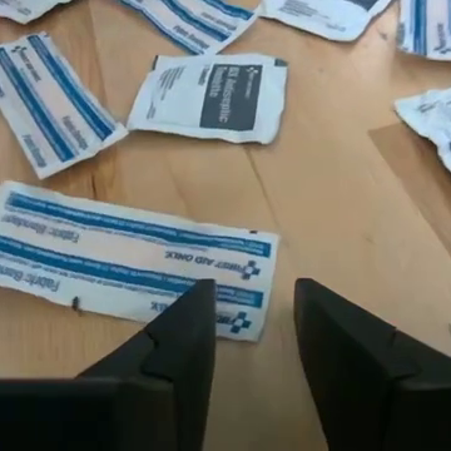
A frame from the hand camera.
Compute the depth of the fabric-bandage packet in camera coordinates.
12.5 cm
Which way should you move, and how far in each direction, so you point directly at the fabric-bandage packet?
Left: 4.2 cm / up: 0.5 cm
